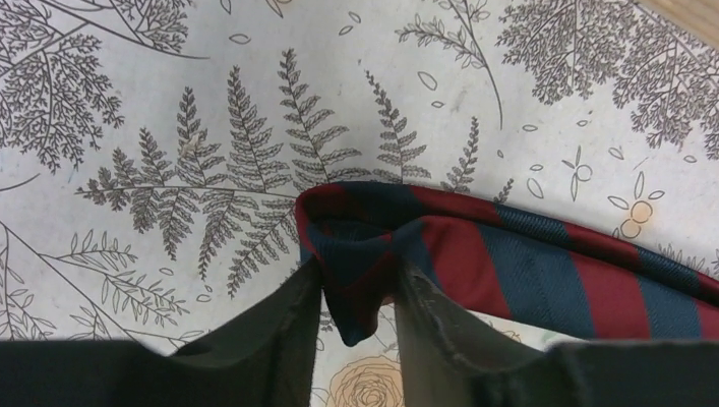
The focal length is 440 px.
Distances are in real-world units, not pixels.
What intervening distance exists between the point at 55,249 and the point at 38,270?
0.40 inches

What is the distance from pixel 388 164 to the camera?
0.538 ft

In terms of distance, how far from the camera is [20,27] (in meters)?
0.144

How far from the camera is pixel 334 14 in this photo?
0.153 metres

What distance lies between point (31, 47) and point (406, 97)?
4.99 inches

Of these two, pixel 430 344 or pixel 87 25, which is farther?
pixel 87 25

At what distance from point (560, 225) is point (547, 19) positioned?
77mm

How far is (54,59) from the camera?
147 mm

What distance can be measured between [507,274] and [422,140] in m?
0.060

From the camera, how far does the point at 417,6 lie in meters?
0.156

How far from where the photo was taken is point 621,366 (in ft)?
0.104

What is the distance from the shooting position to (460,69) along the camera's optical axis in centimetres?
16.1

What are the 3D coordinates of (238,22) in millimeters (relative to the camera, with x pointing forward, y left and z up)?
(151, 41, 61)

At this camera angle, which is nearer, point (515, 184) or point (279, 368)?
point (279, 368)

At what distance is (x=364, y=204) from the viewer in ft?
0.535

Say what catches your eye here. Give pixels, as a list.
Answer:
- striped tie [556,272]

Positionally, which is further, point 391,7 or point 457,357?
point 391,7

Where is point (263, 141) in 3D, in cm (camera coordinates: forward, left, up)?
(15.8, 3.4, 2.2)
